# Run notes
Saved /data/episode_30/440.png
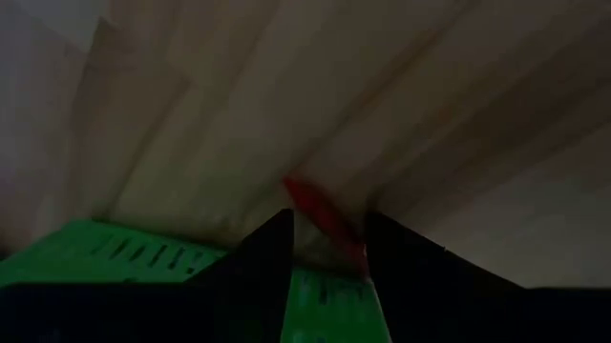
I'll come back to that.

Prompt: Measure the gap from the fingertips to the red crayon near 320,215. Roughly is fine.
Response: 11 millimeters

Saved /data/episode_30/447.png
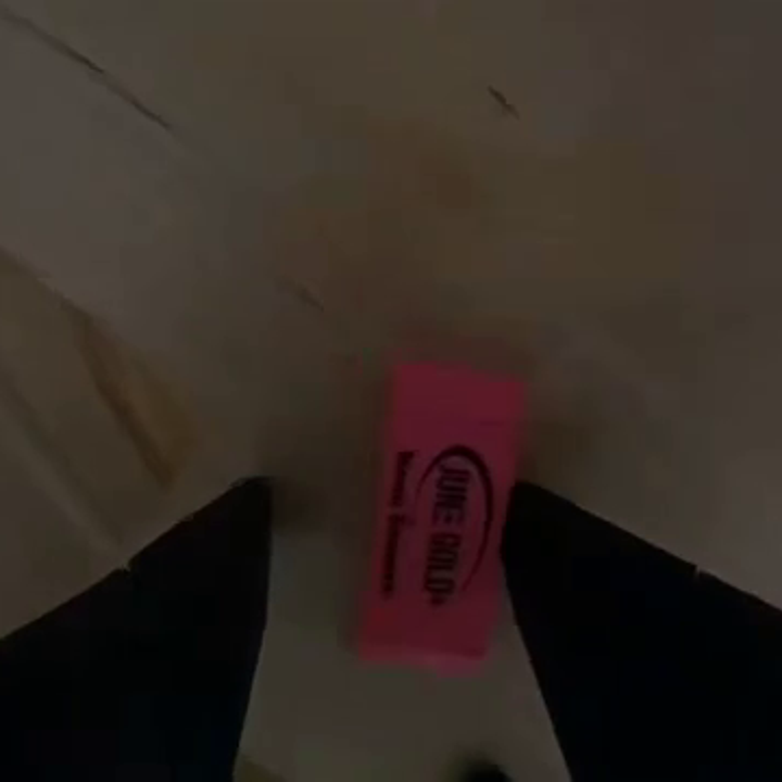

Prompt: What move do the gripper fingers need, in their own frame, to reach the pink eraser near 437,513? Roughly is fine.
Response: right: 5 millimeters, up: 2 millimeters and back: 2 millimeters

